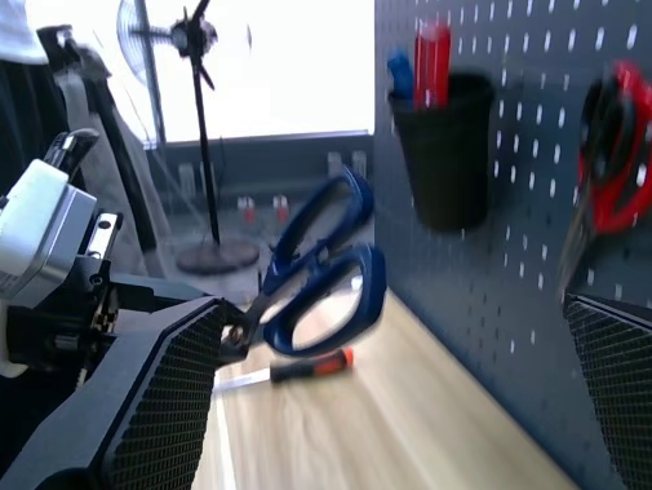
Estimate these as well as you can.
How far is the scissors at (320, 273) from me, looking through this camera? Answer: 205 mm.
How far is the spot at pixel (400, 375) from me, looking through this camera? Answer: 503 mm.
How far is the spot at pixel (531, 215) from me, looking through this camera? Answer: 369 mm.
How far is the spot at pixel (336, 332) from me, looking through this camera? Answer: 188 mm.
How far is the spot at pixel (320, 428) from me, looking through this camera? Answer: 437 mm.
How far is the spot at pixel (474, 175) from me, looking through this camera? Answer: 386 mm.
